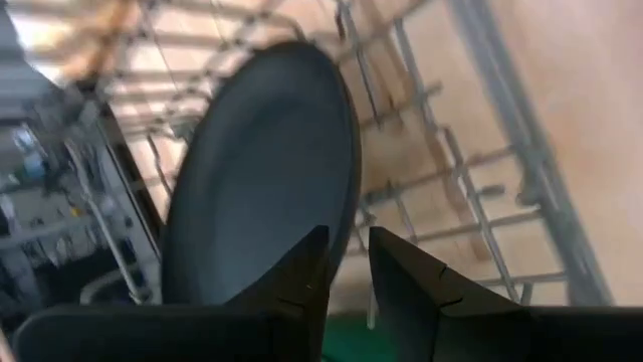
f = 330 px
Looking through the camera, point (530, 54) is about 185 millimetres away.
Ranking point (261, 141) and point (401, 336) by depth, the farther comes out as point (261, 141).
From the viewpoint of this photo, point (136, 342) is 35 millimetres away.
